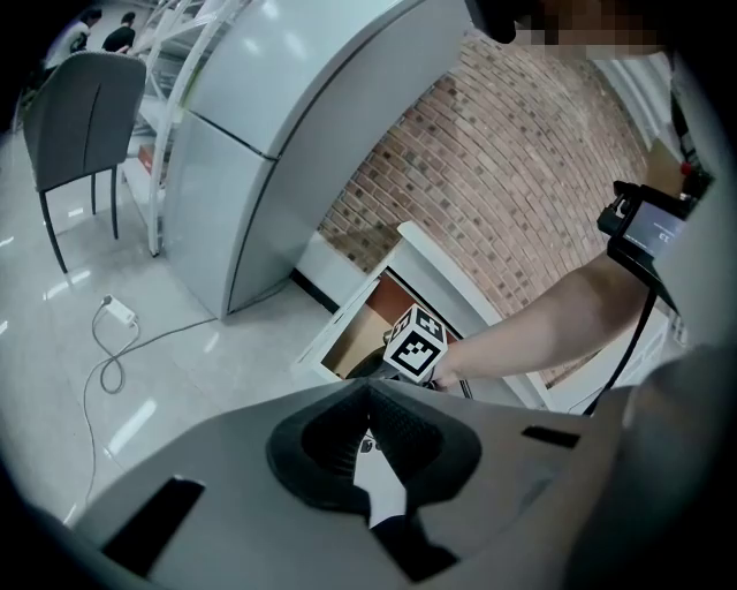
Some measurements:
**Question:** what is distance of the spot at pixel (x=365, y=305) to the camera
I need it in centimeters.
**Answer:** I'd estimate 50.5 cm.

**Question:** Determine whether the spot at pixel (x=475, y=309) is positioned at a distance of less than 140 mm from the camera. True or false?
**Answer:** false

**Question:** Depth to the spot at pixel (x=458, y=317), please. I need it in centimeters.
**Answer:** Maybe 37.3 cm.

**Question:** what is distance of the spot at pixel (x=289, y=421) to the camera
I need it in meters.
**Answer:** It's about 0.052 m away.

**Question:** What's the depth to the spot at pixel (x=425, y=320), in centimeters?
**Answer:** The depth is 23.9 cm.

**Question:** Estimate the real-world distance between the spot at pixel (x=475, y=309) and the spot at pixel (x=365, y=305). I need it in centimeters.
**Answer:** 28.9 cm

